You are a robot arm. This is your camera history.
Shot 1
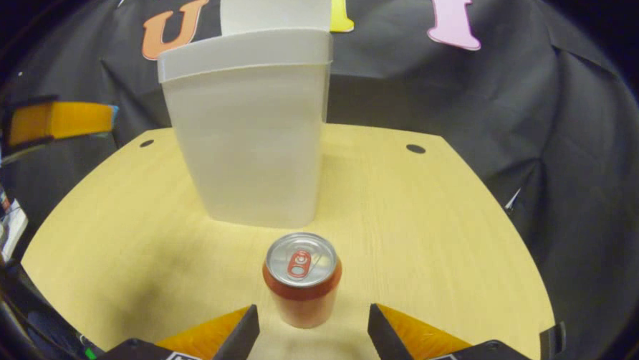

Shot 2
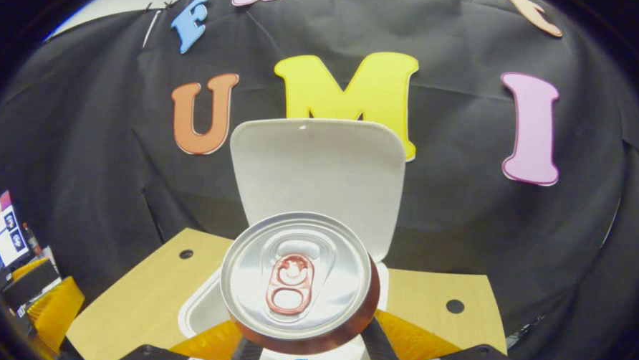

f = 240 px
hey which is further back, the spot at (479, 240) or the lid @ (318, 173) spot at (479, 240)
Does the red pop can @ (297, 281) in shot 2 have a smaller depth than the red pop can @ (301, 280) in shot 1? yes
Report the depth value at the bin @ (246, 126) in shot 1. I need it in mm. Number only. 240
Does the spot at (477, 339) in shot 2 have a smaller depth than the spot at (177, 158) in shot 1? yes
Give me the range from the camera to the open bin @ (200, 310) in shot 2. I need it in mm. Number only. 182
